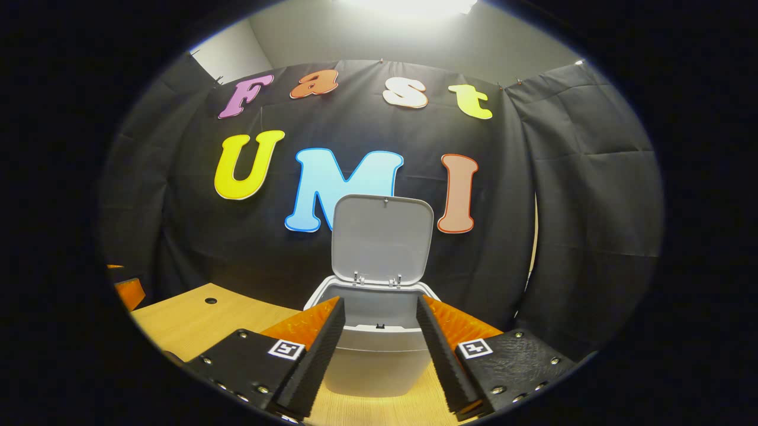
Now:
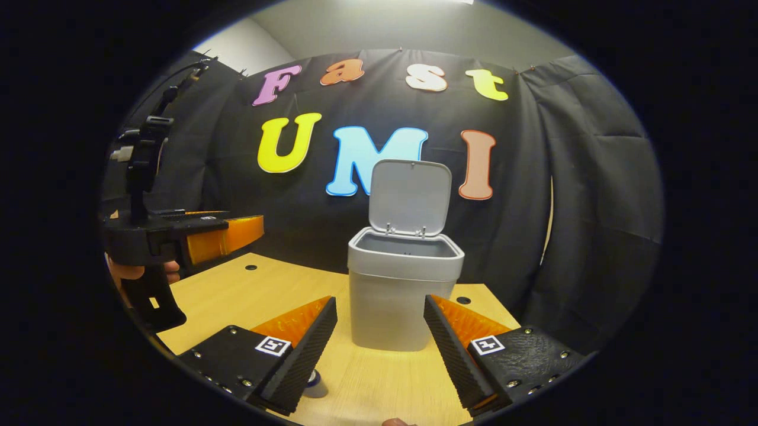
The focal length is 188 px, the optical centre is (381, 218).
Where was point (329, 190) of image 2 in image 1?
[288, 224]
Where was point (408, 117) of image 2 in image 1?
[383, 138]
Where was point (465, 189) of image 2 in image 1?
[445, 222]
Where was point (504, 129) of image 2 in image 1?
[487, 152]
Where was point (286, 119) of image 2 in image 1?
[247, 137]
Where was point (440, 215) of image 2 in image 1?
[418, 260]
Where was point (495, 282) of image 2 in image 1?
[477, 315]
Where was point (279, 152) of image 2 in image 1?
[237, 176]
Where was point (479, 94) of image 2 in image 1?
[462, 113]
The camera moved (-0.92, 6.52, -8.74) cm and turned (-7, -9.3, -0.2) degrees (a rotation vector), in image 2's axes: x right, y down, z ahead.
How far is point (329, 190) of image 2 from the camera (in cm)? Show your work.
Match in image 1: (288, 224)
Lens distortion: too large to triangulate
Depth: about 67.7 cm
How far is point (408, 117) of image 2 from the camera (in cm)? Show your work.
Match in image 1: (383, 138)
Lens distortion: too large to triangulate
Depth: about 62.9 cm
